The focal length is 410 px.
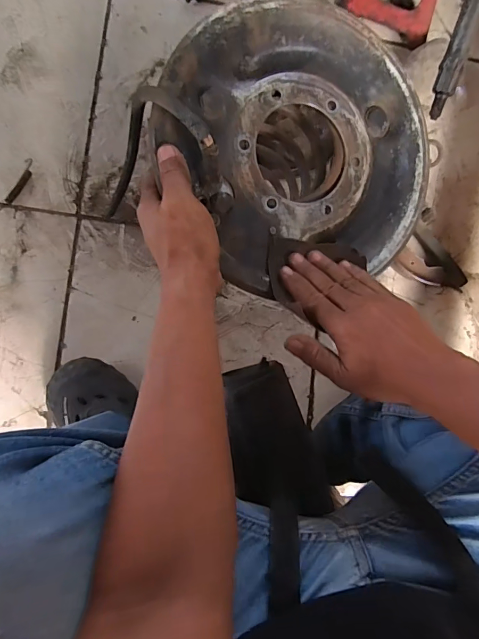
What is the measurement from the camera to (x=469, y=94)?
74.8cm

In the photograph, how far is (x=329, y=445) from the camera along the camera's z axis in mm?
600

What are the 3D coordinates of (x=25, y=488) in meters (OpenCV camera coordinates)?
(-0.117, 0.092, 0.225)

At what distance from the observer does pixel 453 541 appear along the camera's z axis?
33.8 cm

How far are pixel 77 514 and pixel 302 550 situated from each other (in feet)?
0.689

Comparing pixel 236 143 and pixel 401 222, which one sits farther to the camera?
pixel 401 222

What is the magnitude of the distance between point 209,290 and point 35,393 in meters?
0.440

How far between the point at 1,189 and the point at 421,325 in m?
0.622

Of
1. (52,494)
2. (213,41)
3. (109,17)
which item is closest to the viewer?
(52,494)

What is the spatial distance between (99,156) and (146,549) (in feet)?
1.970

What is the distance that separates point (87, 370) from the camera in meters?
0.594

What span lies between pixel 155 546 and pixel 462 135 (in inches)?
32.77

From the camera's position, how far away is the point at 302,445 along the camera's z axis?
0.500m

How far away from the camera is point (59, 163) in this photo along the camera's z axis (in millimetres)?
640

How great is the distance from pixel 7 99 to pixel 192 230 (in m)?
0.532

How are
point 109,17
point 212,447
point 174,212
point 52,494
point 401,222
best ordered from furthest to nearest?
1. point 109,17
2. point 401,222
3. point 174,212
4. point 212,447
5. point 52,494

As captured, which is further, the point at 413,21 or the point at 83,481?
the point at 413,21

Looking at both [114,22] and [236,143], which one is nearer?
[236,143]

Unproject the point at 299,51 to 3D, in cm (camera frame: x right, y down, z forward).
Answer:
(5.8, -25.5, 39.0)

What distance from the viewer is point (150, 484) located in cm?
24.8

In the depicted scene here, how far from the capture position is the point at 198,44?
1.124 feet

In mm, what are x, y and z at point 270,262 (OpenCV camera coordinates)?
(28, -53, 377)

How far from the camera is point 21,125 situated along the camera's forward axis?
63.5 cm
